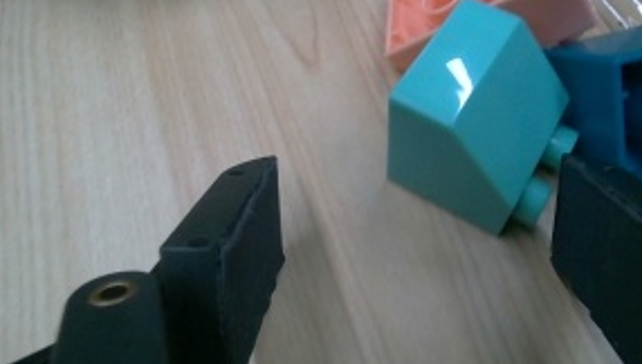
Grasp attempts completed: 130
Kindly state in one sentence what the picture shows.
The picture shows the black fingers of a gripper above a light wooden-looking surface on which several coloured plastic toy bricks are lying.
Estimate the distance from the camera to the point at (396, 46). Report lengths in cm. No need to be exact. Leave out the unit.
12
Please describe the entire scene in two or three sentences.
A turquoise plastic brick with a sloped face lies on a light wood-grain surface, with its studs pointing toward the lower right. A coral-coloured plastic piece and a dark blue plastic piece are partly visible behind and beside it. Two black gripper fingers extend into the view from the lower left and the right.
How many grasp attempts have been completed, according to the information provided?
A total of 130 grasp attempts have been completed.
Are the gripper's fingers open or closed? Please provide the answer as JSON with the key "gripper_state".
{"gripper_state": "open"}
